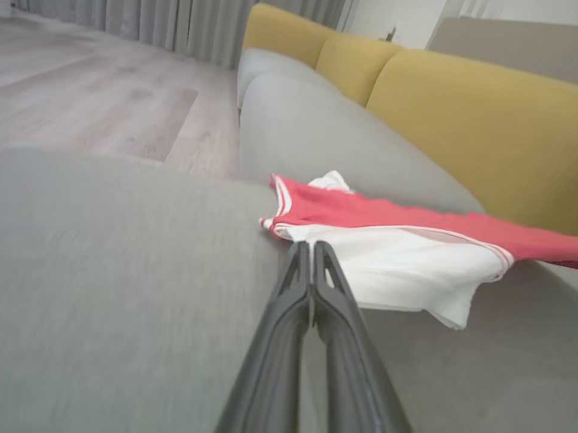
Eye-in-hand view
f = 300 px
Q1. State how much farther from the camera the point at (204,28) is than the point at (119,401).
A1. Approx. 2944 millimeters

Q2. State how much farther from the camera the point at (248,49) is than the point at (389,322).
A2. Approx. 2278 millimeters

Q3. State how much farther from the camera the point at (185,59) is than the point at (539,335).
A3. Approx. 2731 millimeters

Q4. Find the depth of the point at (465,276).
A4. Approx. 164 millimeters

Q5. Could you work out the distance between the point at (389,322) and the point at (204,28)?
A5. Approx. 3610 millimeters

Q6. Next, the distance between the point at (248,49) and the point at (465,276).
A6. Approx. 2758 millimeters

